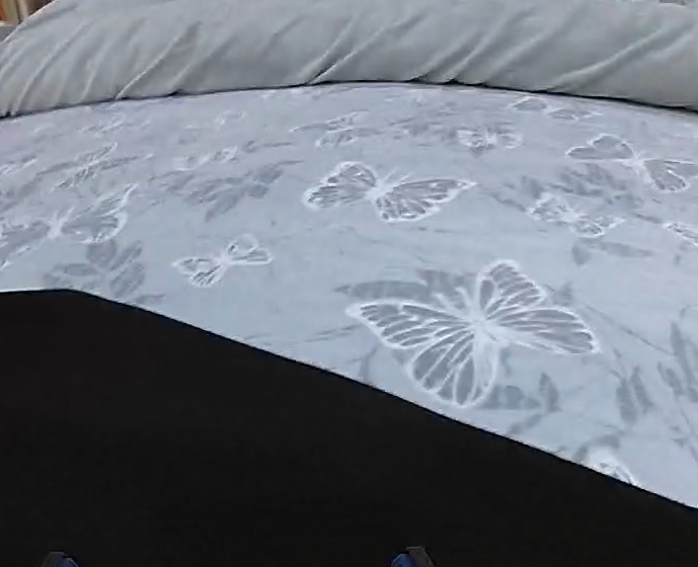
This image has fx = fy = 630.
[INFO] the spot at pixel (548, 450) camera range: 10.6 inches
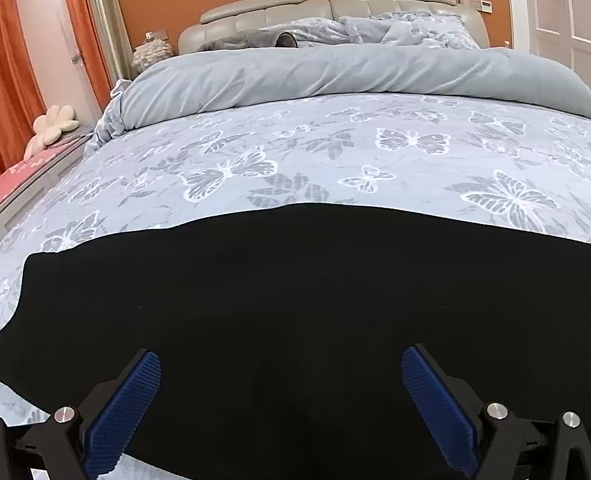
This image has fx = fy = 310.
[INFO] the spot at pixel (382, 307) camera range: 7.9 inches
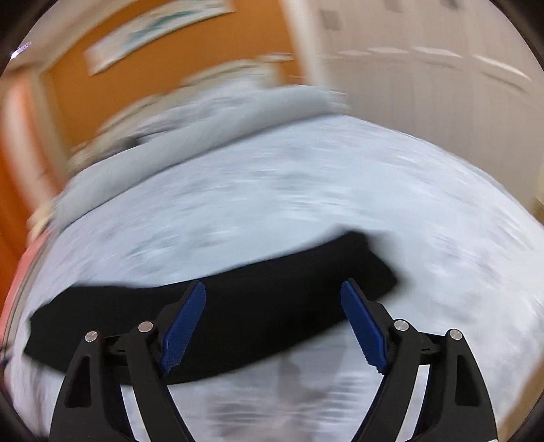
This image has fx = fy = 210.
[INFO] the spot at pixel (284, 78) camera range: 65.8 inches
